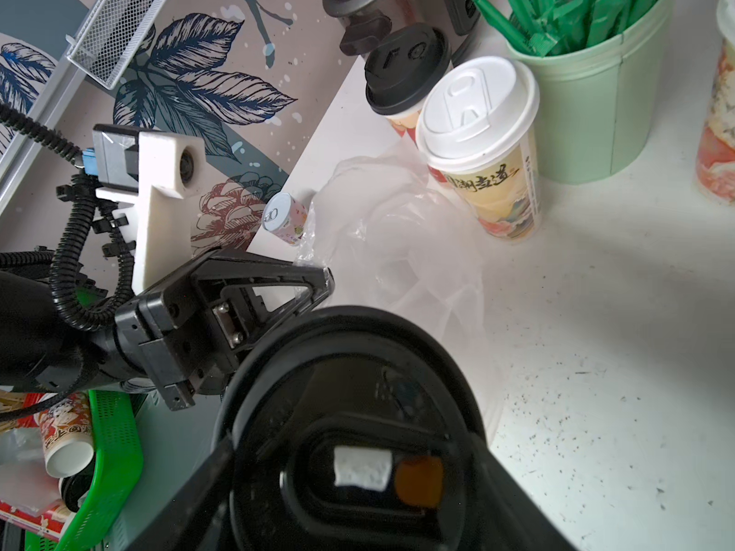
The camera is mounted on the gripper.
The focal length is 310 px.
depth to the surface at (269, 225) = 55 cm.
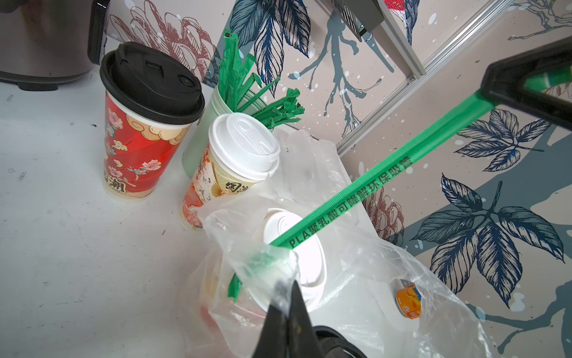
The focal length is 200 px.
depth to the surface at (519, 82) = 10 cm.
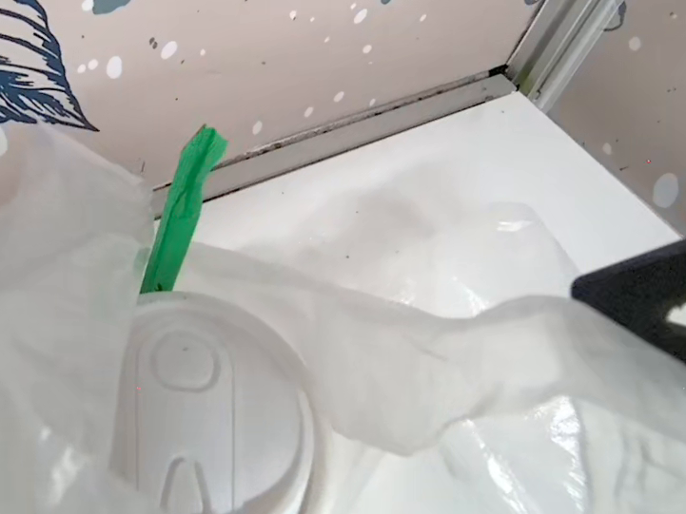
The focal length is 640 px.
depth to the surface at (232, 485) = 16 cm.
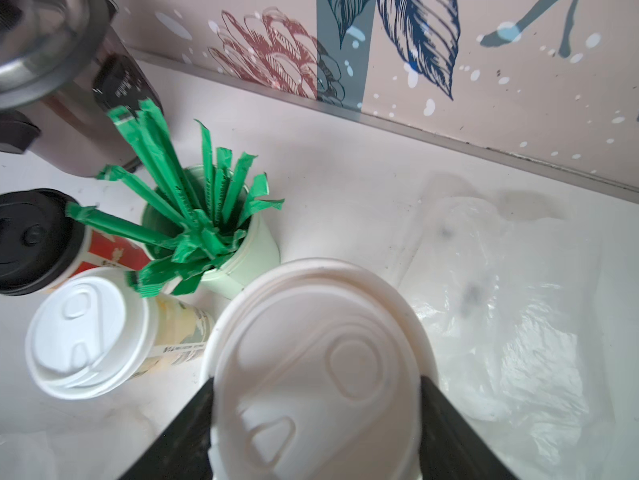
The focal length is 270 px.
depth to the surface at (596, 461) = 29 cm.
